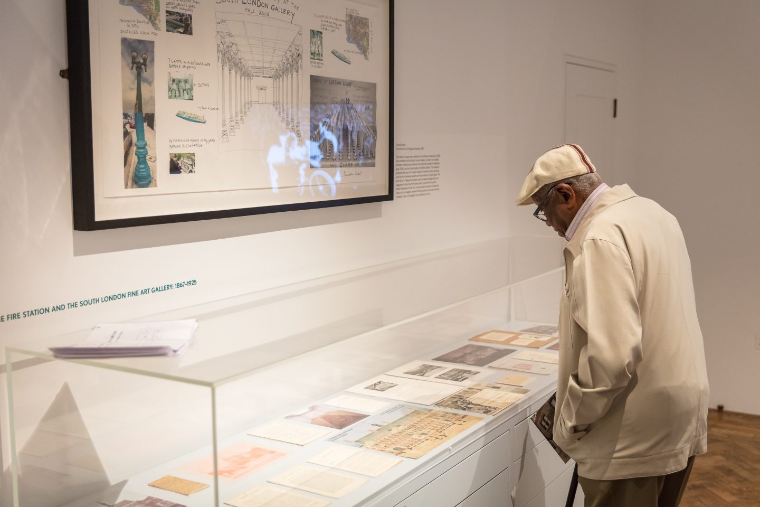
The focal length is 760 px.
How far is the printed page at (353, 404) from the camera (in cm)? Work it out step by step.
Opposite edges: (328, 399), (386, 408)
Actual span ≈ 19.6 cm
Span in pixels = √((386 − 328)² + (408 − 399)²) = 59 px
Depth = focal length × actual span / span in pixels = 760 × 19.6 / 59 = 252.5 cm
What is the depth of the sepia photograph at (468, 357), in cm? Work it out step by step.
Opposite edges: (432, 359), (515, 349)
Actual span ≈ 35.7 cm
Span in pixels = √((515 − 432)² + (359 − 349)²) = 84 px
Depth = focal length × actual span / span in pixels = 760 × 35.7 / 84 = 323.0 cm
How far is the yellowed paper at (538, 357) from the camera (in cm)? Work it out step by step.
Opposite edges: (513, 356), (558, 361)
Actual span ≈ 20.1 cm
Span in pixels = √((558 − 513)² + (361 − 356)²) = 45 px
Depth = focal length × actual span / span in pixels = 760 × 20.1 / 45 = 339.5 cm
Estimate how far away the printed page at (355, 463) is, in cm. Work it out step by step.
Opposite edges: (308, 462), (402, 460)
Actual span ≈ 27.1 cm
Span in pixels = √((402 − 308)² + (462 − 460)²) = 94 px
Depth = focal length × actual span / span in pixels = 760 × 27.1 / 94 = 219.1 cm
